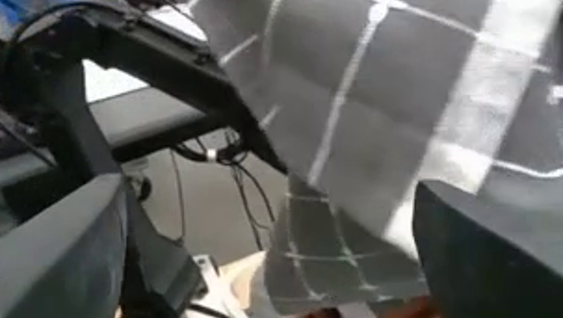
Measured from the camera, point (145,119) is 91.1 centimetres away.
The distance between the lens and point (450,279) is 9.8 centimetres.
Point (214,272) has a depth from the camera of 79.2 centimetres.
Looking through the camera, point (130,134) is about 89.2 centimetres away.
